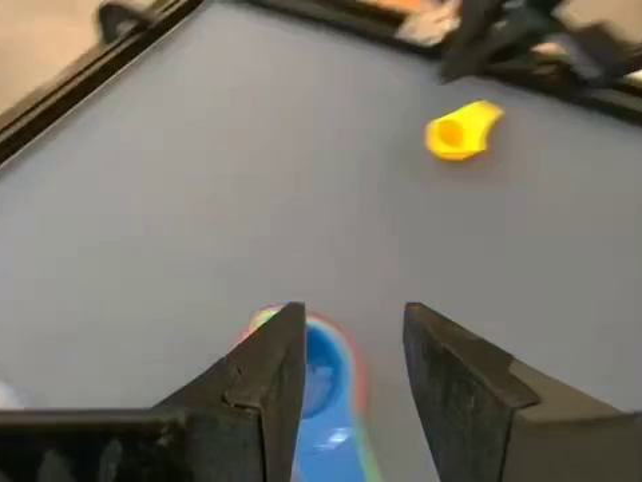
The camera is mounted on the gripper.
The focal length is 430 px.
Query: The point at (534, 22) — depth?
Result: Approx. 33.3 cm
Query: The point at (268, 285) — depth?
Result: Approx. 35.2 cm
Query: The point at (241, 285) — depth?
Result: Approx. 34.9 cm
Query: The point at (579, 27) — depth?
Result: Approx. 33.8 cm
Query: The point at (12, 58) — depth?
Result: Approx. 183.7 cm
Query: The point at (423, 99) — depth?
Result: Approx. 52.0 cm
